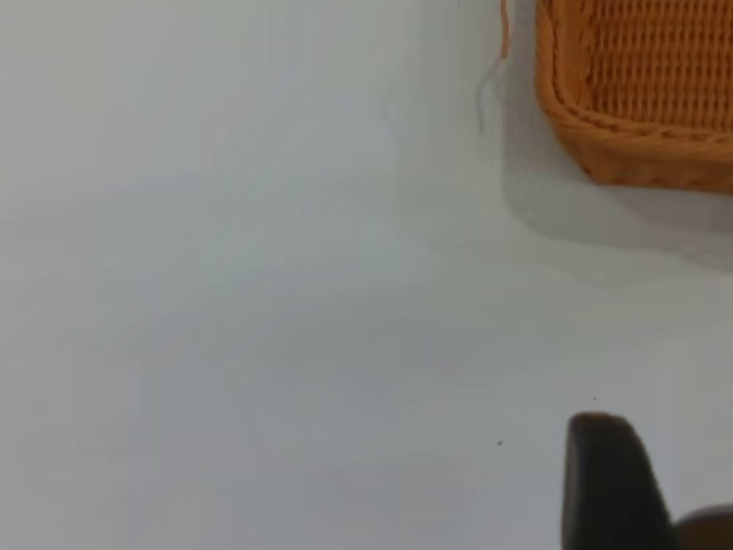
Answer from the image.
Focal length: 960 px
**Question:** Distance of pixel (416,476) from the lens, in centimetres?
**Answer:** 48.5

**Question:** Say which is nearer to the lens: pixel (372,38) or pixel (251,440).
**Answer:** pixel (251,440)

**Question:** I'd like the distance from the camera to the brown basket located at (717,21). In centimetres, please.
**Answer:** 59.1

**Question:** When you look at this photo, can you tell me which of the two, pixel (299,495) or pixel (460,184), is positioned farther away from the camera that took it?
**Answer:** pixel (460,184)

**Question:** For this image, determine the depth of pixel (120,212). In centimetres, please.
**Answer:** 55.9

**Question:** How far off is the brown basket located at (717,21) from pixel (251,440), in centimetres?
**Answer:** 37.8

**Question:** What's the range from the camera to pixel (523,359), in centimetres?
**Answer:** 50.9

